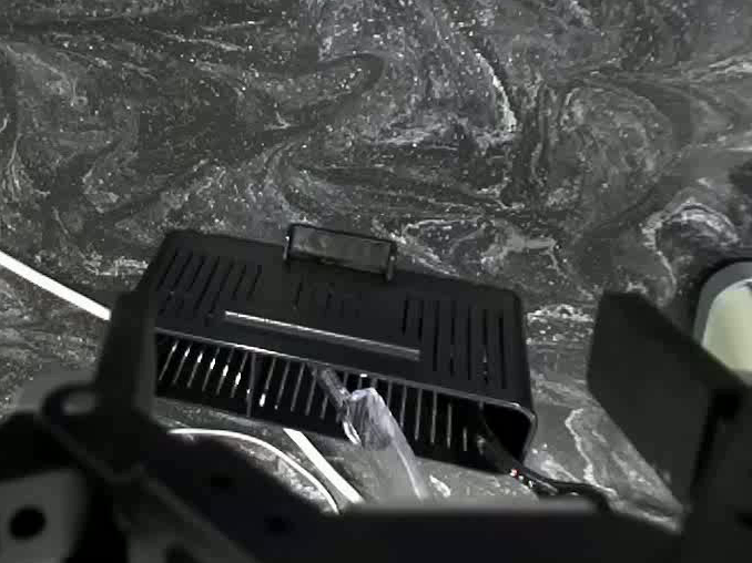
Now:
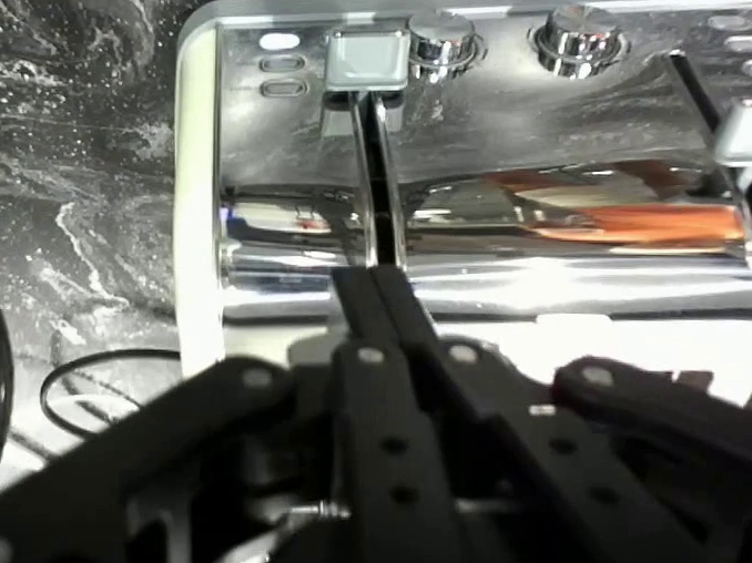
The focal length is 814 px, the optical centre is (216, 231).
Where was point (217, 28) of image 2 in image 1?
[751, 286]
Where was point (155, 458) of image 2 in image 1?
on the gripper
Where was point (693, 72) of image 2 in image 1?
out of view
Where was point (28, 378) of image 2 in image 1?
hidden
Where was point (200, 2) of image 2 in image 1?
[721, 263]
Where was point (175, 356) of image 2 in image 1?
hidden
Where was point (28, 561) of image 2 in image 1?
on the gripper
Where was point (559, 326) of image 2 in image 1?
out of view
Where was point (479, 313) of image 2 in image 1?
out of view
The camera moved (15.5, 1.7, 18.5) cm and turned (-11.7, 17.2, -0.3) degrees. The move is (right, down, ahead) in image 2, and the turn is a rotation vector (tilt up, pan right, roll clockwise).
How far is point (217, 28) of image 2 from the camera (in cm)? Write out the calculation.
In image 1: (751, 286)
Lens distortion: small
Without the rotation = (751, 286) rotated by (11.7, -17.2, 0.3) degrees = (453, 123)
Parallax in x = 453 - 217 = 236 px
Pixels from centre = 453 - 216 = 237 px
Depth = (focal length * move right - pixels from centre * move ahead) / parallax = (814 * 15.5 - 237 * 18.5) / 236 = (12617 - 4384.5) / 236 = 8232.5 / 236 = 34.9 cm
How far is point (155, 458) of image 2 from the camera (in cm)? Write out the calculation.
In image 1: it moves with the camera, so can't triangulate
Depth ≈ 10.2 cm
